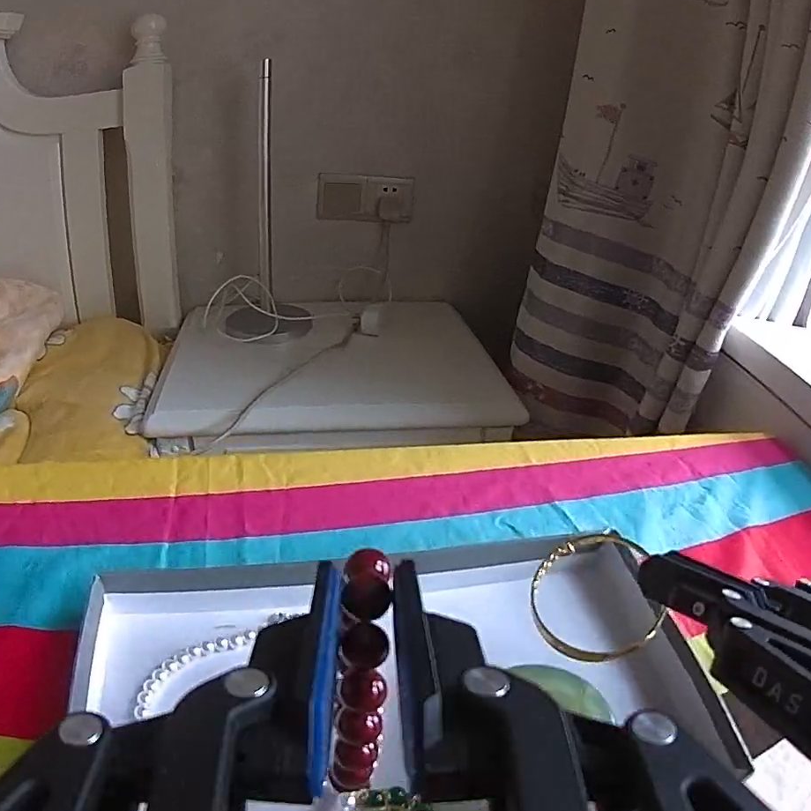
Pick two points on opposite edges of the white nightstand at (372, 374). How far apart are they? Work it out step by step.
Actual size: about 51.9 cm
Endpoints: (159, 381), (498, 370)
Size in pixels = sqrt((498 - 159)^2 + (381 - 370)^2) = 339 px
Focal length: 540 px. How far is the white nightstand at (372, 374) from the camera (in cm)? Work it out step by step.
Depth = focal length * actual size / size in pixels = 540 * 51.9 / 339 = 82.7 cm
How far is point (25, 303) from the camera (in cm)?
80.3
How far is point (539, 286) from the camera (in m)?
0.780
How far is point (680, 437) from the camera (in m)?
0.445
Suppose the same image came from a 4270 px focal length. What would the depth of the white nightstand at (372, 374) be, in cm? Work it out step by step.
Depth = focal length * actual size / size in pixels = 4270 * 51.9 / 339 = 653.7 cm
